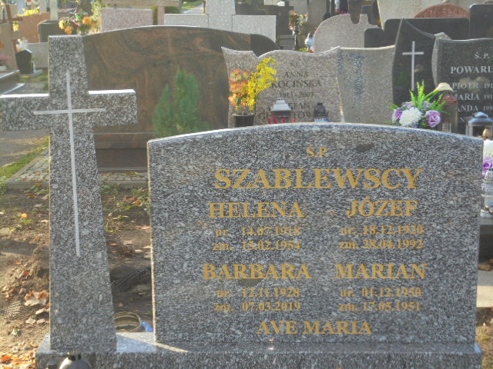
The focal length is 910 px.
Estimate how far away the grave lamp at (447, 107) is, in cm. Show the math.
Opposite edges: (444, 82), (451, 132)
Physical size ~ 28.8 cm
Apparent size = sqrt((451 - 444)**2 + (132 - 82)**2) = 50 px
Depth = focal length * physical size / apparent size = 910 * 28.8 / 50 = 524.2 cm
